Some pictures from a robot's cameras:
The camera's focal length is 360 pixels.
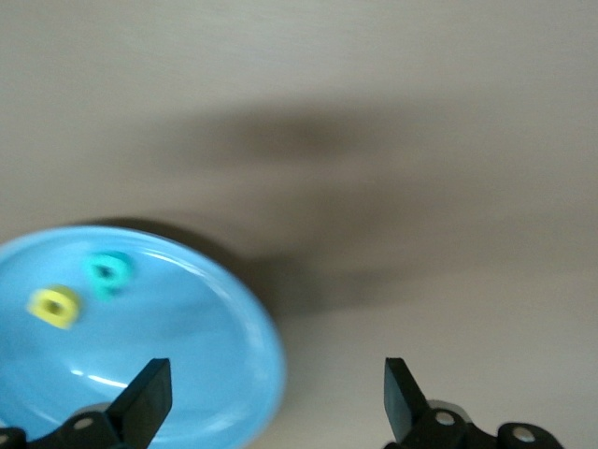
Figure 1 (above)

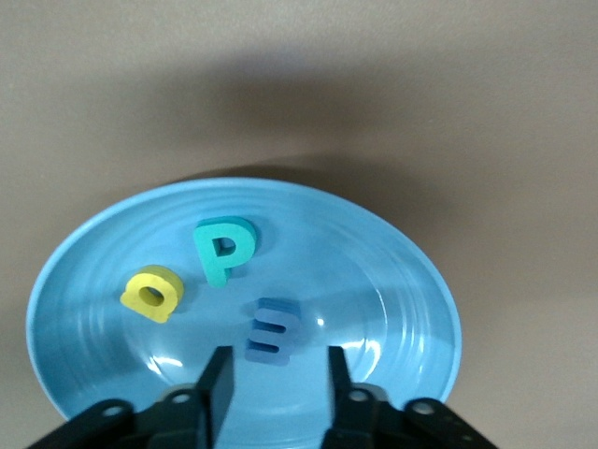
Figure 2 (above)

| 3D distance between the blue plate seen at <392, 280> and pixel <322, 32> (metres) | 0.11 |
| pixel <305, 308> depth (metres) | 0.18 |
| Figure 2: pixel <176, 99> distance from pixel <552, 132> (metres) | 0.15 |
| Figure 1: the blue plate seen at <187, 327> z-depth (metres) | 0.24 |
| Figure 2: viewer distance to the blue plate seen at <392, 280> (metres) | 0.17 |
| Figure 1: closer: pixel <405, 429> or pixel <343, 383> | pixel <405, 429> |
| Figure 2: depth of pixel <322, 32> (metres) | 0.13 |
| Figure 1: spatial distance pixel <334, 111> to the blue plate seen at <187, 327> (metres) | 0.17 |
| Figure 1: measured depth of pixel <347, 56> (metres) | 0.19 |
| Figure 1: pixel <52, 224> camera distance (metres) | 0.22 |
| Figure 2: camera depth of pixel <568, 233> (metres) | 0.17 |
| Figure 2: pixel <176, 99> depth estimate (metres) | 0.14 |
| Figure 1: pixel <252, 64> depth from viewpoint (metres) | 0.19 |
